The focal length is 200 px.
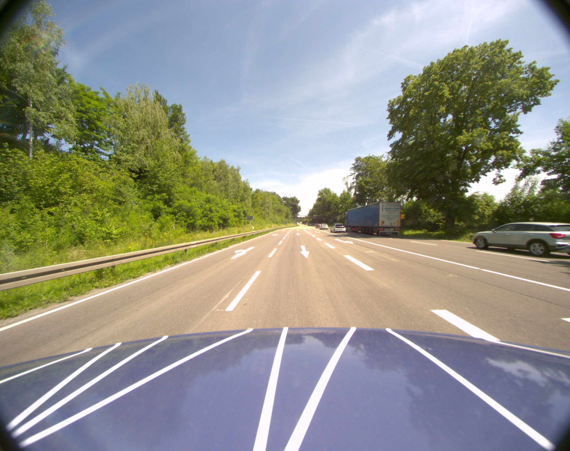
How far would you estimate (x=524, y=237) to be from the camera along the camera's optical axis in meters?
9.17

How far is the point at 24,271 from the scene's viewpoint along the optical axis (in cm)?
645

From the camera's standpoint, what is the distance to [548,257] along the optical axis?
29.9 ft

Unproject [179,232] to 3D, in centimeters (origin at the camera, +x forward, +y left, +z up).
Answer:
(1675, 889, -41)

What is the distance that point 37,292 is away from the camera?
471 cm

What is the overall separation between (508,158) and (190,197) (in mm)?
28671

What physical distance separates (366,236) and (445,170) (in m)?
9.94

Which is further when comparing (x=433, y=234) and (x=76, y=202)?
(x=433, y=234)

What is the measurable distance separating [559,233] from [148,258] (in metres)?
17.1

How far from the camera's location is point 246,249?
564 inches

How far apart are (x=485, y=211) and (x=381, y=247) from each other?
47.6 ft

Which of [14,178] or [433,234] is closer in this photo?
[14,178]

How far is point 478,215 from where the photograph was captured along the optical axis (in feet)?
63.3

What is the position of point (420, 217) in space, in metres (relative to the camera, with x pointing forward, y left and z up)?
(29.97, -20.15, 1.60)

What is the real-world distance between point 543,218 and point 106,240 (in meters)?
32.7

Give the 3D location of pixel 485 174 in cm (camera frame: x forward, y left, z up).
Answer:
(1749, -1741, 464)

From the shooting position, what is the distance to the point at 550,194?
50.3 feet

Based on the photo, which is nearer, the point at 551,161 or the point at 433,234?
the point at 551,161

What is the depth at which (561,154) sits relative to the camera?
14177 millimetres

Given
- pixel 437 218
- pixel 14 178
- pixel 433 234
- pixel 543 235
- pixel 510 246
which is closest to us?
pixel 543 235

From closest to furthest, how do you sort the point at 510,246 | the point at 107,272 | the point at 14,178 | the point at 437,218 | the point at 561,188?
the point at 107,272 → the point at 510,246 → the point at 14,178 → the point at 561,188 → the point at 437,218

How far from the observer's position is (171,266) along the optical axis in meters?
8.67

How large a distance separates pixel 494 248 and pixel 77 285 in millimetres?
18001
